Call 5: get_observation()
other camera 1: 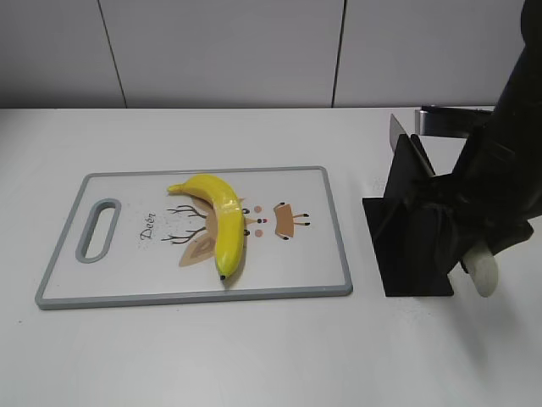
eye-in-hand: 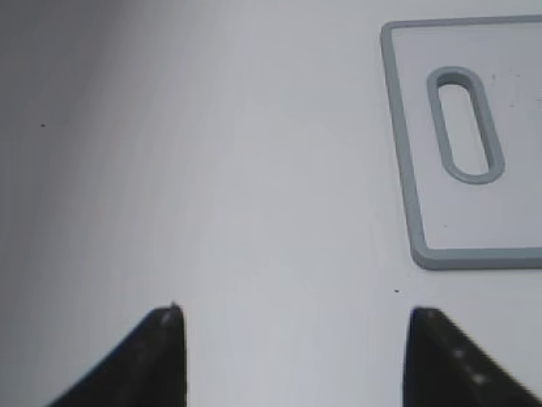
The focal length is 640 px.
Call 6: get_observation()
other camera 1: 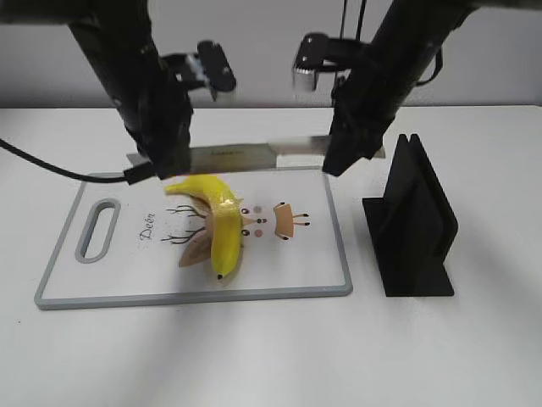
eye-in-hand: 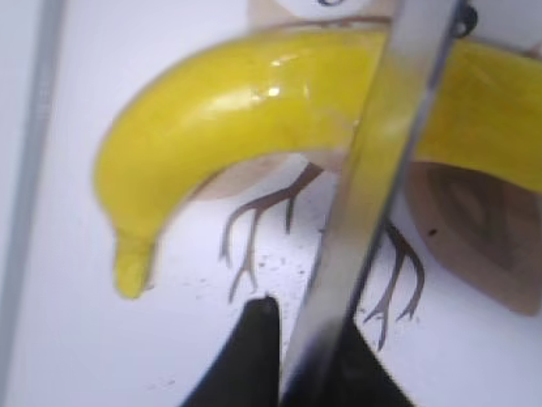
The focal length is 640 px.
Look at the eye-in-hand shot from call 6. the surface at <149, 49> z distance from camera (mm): 219
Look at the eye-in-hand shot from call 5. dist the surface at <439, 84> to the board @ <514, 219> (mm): 129
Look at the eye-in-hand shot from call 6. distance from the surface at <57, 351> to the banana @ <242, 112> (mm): 131
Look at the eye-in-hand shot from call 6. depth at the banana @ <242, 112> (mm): 186
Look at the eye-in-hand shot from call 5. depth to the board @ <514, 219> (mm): 396
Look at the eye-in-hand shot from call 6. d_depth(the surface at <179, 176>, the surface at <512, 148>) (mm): 28
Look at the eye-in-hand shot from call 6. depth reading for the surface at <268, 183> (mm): 221
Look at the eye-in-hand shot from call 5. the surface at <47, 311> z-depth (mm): 386
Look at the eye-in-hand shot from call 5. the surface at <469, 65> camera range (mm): 481
